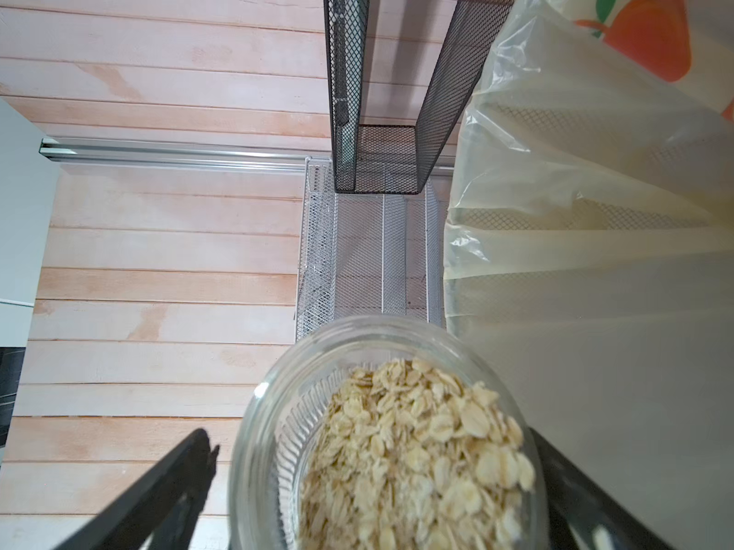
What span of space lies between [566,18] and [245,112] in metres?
0.510

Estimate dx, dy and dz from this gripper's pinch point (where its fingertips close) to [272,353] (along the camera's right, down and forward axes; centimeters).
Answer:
(-17.2, 8.4, 46.6)

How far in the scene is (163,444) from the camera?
0.525m

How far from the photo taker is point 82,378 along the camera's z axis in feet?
1.768

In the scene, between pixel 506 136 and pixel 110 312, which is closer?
pixel 506 136

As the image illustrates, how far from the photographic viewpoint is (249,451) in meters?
0.081

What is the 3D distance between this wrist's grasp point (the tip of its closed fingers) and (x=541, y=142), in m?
0.187

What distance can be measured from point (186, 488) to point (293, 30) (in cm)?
47.3

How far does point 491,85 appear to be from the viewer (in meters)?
0.181

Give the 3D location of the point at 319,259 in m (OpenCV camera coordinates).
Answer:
(-0.076, -0.023, 0.488)

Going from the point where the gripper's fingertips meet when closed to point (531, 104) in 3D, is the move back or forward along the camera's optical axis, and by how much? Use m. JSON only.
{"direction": "forward", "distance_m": 0.079}

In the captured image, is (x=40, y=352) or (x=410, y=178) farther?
(x=40, y=352)

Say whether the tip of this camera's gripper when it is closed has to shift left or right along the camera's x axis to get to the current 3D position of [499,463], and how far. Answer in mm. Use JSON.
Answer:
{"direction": "right", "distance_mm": 30}

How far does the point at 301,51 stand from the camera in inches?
16.65

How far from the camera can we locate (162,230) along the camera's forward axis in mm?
596

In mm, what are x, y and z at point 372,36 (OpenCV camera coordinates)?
(7, -292, 400)

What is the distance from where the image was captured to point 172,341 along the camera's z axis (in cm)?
55.8

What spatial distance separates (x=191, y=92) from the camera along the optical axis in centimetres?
48.8

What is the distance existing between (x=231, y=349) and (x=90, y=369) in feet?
0.807

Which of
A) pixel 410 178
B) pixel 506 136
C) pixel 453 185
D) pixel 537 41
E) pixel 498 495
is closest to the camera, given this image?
pixel 498 495

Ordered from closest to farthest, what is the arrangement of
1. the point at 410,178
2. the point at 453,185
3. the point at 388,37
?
1. the point at 453,185
2. the point at 388,37
3. the point at 410,178

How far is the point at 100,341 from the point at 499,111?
70.2 cm

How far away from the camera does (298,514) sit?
0.274 feet

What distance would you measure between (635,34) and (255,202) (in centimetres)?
59.0

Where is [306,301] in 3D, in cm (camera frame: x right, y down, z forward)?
(-9.6, 3.9, 48.2)

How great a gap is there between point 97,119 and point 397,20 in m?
0.548

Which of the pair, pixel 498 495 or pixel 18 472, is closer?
pixel 498 495
